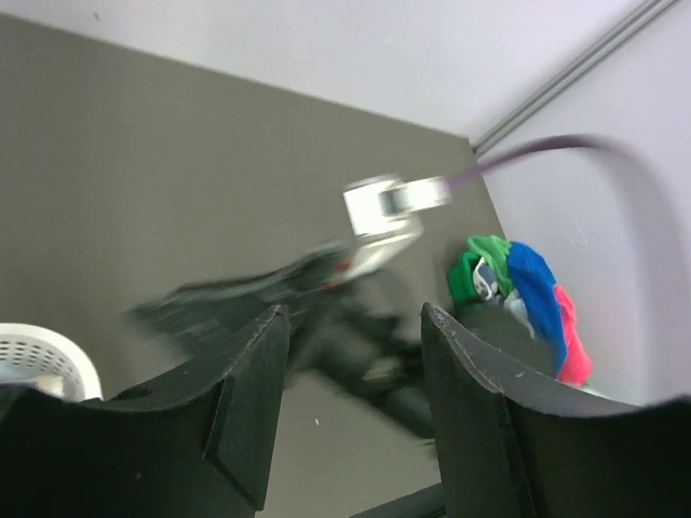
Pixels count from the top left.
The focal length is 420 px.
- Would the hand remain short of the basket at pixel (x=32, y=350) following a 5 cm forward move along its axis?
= yes
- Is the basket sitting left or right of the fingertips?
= left
